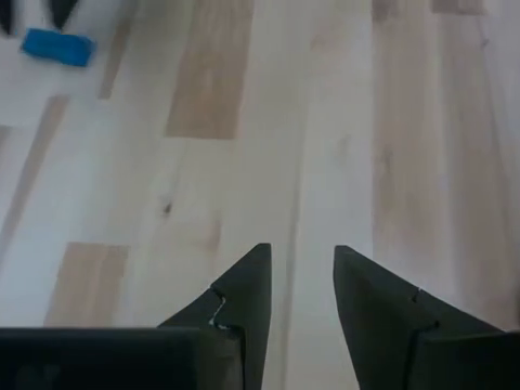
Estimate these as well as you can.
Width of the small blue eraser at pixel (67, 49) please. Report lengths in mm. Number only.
19

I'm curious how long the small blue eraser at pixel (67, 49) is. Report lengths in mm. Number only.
50

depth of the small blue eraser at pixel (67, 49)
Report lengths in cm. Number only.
24.9

